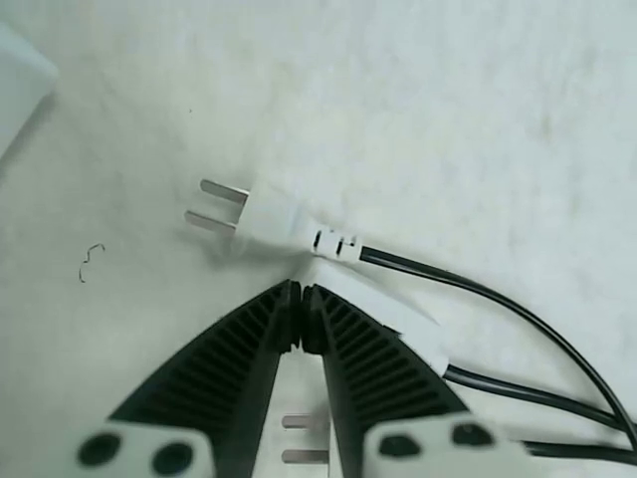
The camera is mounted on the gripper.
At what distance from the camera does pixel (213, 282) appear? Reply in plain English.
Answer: The depth of pixel (213, 282) is 15.5 cm.
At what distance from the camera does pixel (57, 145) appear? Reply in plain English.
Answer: The depth of pixel (57, 145) is 14.8 cm.
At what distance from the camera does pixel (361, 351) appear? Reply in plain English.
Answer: The depth of pixel (361, 351) is 10.1 cm.
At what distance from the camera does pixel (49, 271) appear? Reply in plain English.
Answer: The depth of pixel (49, 271) is 15.2 cm.
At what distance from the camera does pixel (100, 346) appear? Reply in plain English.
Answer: The depth of pixel (100, 346) is 15.4 cm.
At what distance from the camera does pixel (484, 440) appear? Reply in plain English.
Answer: The depth of pixel (484, 440) is 7.3 cm.
